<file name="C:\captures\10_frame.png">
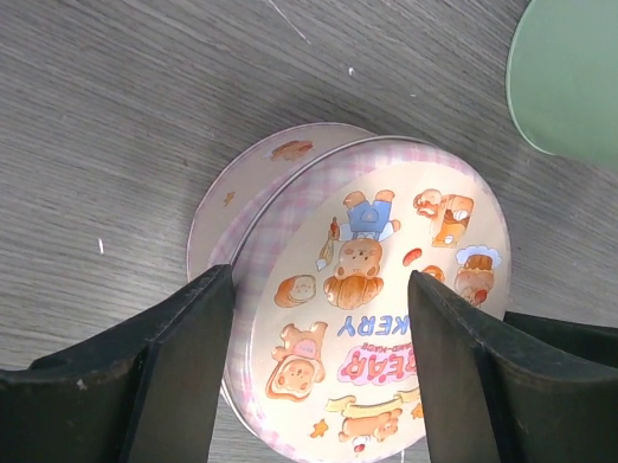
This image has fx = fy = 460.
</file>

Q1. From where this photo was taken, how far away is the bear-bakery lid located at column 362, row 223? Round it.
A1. about 16cm

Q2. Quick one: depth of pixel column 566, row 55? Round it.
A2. about 21cm

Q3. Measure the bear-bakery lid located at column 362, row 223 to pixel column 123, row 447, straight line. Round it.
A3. about 10cm

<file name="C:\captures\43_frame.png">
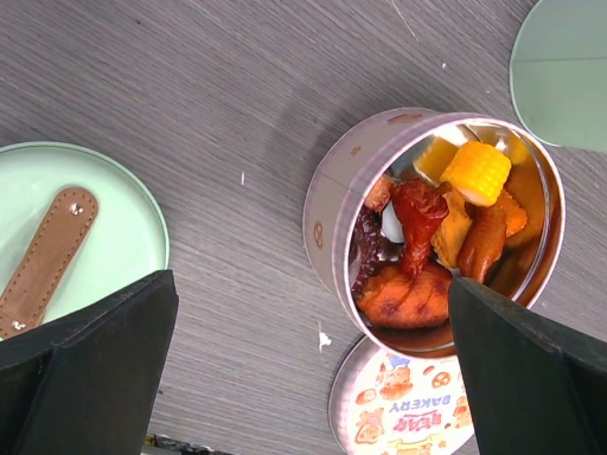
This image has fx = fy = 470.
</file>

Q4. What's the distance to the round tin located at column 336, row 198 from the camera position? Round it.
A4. about 23cm

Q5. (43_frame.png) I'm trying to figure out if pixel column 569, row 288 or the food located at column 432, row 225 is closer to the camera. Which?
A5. the food located at column 432, row 225

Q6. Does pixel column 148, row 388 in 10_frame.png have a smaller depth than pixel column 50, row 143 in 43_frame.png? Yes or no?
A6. yes

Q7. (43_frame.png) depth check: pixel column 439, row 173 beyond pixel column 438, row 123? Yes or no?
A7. yes

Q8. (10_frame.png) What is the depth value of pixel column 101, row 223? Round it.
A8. about 20cm

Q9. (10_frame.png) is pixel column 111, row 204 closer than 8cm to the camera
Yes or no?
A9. no

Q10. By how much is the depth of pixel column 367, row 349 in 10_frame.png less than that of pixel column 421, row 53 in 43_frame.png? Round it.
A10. 10cm

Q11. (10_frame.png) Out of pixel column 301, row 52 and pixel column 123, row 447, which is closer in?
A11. pixel column 123, row 447

